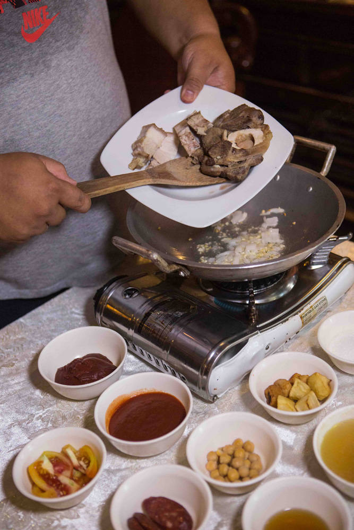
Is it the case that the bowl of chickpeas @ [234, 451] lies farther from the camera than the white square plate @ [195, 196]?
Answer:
No
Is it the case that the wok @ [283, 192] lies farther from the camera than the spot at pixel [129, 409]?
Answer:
Yes
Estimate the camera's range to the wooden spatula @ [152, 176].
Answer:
94.4 cm
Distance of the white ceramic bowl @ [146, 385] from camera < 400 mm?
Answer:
No
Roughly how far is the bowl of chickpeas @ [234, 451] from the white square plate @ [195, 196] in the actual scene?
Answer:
35.4 cm
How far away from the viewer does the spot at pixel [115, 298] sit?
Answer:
95.5 cm
